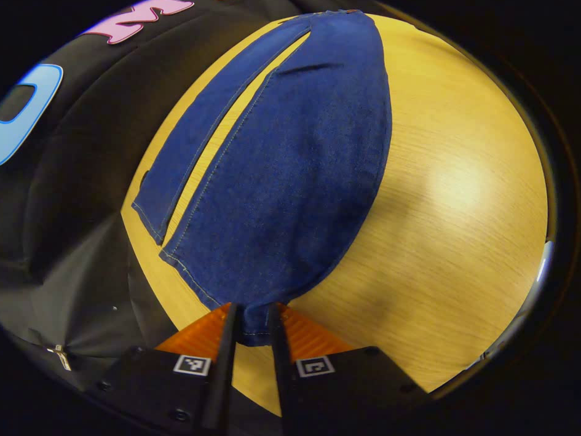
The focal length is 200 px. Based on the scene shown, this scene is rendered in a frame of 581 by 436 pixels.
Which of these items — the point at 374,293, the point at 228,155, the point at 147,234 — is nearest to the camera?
the point at 374,293

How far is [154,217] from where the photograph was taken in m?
0.296

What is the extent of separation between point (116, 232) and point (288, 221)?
0.589m

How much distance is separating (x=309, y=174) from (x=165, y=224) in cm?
24.5

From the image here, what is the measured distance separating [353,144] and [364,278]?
117 mm

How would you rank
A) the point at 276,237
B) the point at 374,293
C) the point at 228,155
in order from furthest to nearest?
the point at 228,155, the point at 276,237, the point at 374,293

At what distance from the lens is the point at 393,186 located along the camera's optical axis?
0.132m

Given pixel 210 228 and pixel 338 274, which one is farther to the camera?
pixel 210 228

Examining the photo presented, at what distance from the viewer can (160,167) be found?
1.074 ft

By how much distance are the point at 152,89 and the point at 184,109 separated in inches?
6.17

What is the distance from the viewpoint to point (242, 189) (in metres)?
0.197

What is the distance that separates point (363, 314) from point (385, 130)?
0.533ft

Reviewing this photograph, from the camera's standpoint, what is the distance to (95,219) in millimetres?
363

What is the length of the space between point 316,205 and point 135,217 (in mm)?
422

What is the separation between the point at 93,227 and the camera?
14.06 inches

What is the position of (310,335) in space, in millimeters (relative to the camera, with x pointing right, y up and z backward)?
(13, -70, -89)

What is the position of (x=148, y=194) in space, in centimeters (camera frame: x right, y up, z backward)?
(-28.7, 5.7, -33.0)

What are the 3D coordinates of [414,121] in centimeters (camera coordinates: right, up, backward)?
(11.1, 9.3, -12.6)

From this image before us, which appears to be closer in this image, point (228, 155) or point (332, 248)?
point (332, 248)

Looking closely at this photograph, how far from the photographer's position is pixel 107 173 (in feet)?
1.142

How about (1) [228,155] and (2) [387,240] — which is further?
(1) [228,155]

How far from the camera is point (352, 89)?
6.02 inches

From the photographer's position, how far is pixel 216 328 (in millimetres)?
92
